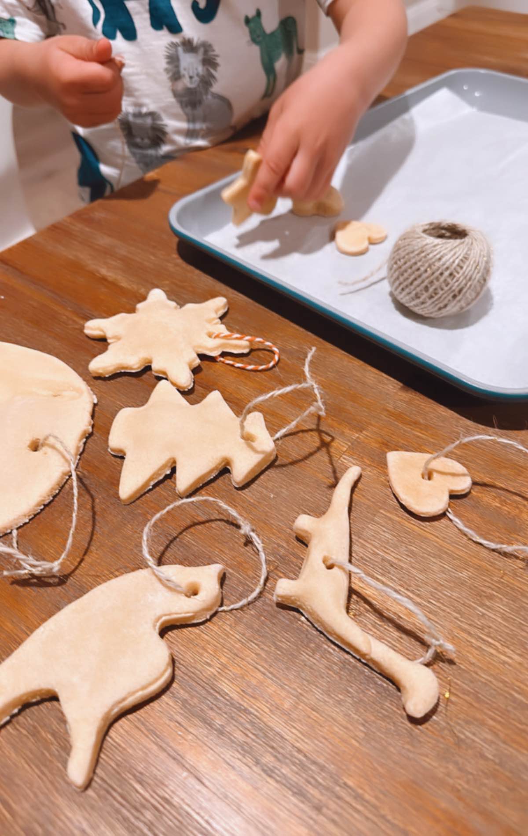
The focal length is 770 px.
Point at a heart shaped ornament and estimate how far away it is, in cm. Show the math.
Pixel: (423, 487)
Edge pixels: (388, 472), (468, 492)
Size in the image = √((468 − 388)² + (492 − 472)²) = 82 px
Actual size ≈ 3.4 cm
Depth = focal length × actual size / size in the image = 770 × 3.4 / 82 = 31.9 cm
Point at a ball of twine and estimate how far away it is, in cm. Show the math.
Pixel: (439, 267)
Edge pixels: (389, 284), (490, 251)
Size in the image = √((490 − 389)² + (284 − 251)²) = 106 px
Actual size ≈ 5.2 cm
Depth = focal length × actual size / size in the image = 770 × 5.2 / 106 = 37.8 cm
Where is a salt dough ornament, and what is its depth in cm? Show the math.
Pixel: (334, 594)
Edge pixels: (302, 514), (409, 715)
Size in the image = √((409 − 302)² + (715 − 514)²) = 228 px
Actual size ≈ 8.6 cm
Depth = focal length × actual size / size in the image = 770 × 8.6 / 228 = 29.0 cm
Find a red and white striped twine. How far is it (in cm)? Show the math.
Pixel: (250, 340)
Edge pixels: (213, 339), (279, 359)
Size in the image = √((279 − 213)² + (359 − 339)²) = 69 px
Actual size ≈ 3.5 cm
Depth = focal length × actual size / size in the image = 770 × 3.5 / 69 = 39.1 cm
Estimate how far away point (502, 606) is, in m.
0.288
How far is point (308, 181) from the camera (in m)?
0.443
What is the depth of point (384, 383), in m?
0.368
